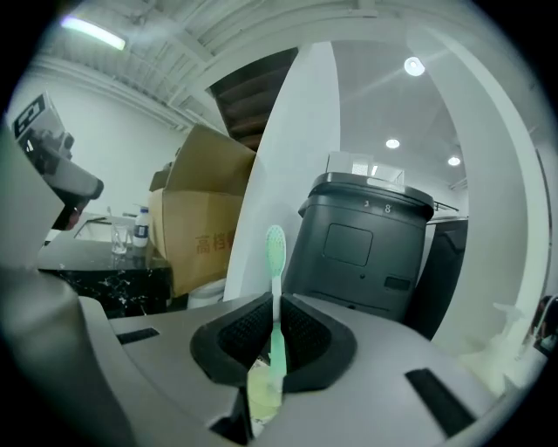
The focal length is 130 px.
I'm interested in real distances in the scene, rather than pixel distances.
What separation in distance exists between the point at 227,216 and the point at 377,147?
608.2cm

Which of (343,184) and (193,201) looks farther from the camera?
(193,201)

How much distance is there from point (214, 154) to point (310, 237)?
0.485 meters

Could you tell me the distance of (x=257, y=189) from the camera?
531 mm

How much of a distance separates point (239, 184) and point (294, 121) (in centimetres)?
45.1

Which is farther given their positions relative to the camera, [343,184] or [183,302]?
[183,302]

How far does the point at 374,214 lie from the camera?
0.406 metres

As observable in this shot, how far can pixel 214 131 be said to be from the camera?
34.3 cm

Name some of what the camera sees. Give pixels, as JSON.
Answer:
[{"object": "green toothbrush", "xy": [275, 261]}]

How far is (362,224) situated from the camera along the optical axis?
1.372 ft

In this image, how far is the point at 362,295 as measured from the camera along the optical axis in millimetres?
389

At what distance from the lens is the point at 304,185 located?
96.5cm

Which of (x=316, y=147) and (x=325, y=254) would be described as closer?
(x=325, y=254)

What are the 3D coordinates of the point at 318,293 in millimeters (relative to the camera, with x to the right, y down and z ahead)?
(144, 257, 448)

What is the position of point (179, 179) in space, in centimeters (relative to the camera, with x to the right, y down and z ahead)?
(-37.1, -16.7, 39.9)

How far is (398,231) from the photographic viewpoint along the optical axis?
37.2 centimetres

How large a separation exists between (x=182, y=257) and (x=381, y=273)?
30.88 inches

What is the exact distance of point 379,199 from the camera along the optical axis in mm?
399
